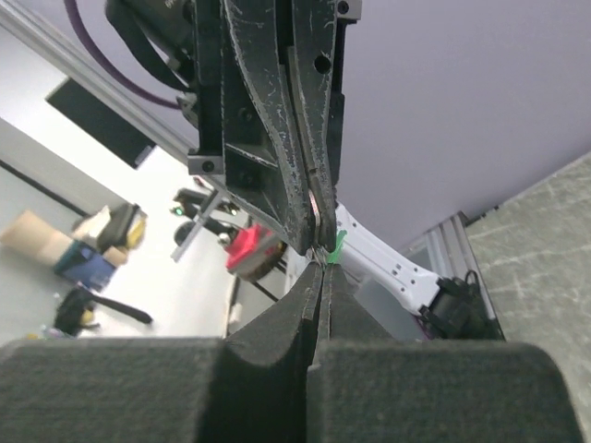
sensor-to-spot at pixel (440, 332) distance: 0.560 m
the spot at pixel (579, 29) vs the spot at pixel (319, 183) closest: The spot at pixel (319, 183)
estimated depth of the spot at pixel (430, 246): 0.847 m
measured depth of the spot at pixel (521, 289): 0.623 m
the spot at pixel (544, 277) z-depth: 0.604 m
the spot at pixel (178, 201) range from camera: 1.438 m
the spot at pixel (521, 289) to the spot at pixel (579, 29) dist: 0.431 m
